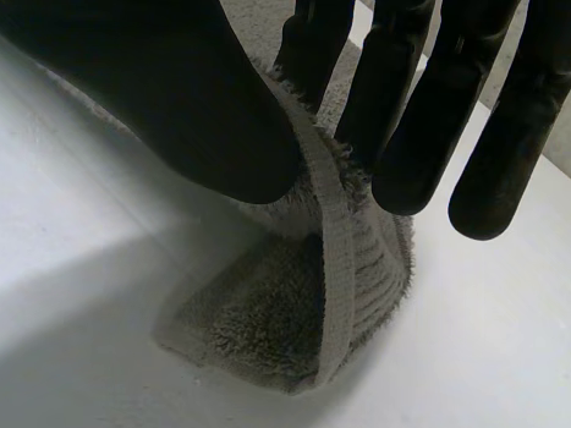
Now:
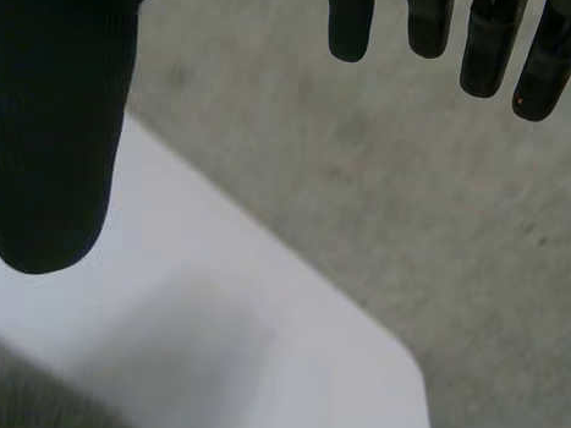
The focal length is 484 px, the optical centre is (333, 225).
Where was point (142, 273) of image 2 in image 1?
[546, 225]
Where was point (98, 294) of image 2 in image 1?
[531, 236]
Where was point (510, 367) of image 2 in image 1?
out of view
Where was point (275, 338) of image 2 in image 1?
out of view
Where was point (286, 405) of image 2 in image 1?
out of view
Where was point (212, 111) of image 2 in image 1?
hidden
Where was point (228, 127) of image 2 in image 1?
[567, 103]
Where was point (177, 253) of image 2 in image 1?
[556, 213]
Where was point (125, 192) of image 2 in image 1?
hidden
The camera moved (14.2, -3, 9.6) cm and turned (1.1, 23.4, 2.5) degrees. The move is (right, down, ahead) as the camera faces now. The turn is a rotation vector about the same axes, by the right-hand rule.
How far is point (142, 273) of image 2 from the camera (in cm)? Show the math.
Match in image 1: (546, 225)
Lens distortion: small
Corrected for the turn = (546, 225) rotated by (-1.1, -23.4, -2.5) degrees = (336, 230)
Disparity in x = 336 - 142 = 194 px
Pixels from centre = 336 - 333 = 3 px
Depth = (focal length * move right - pixels from centre * move ahead) / disparity = (484 * 14.2 - 3 * 9.6) / 194 = (6872.8 - 28.8) / 194 = 6844 / 194 = 35.3 cm
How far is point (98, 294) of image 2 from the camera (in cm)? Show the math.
Match in image 1: (531, 236)
Lens distortion: small
Corrected for the turn = (531, 236) rotated by (-1.1, -23.4, -2.5) degrees = (324, 240)
Disparity in x = 324 - 98 = 226 px
Pixels from centre = 324 - 333 = -9 px
Depth = (focal length * move right - pixels from centre * move ahead) / disparity = (484 * 14.2 - (-9) * 9.6) / 226 = (6872.8 - (-86.4)) / 226 = 6959.2 / 226 = 30.8 cm
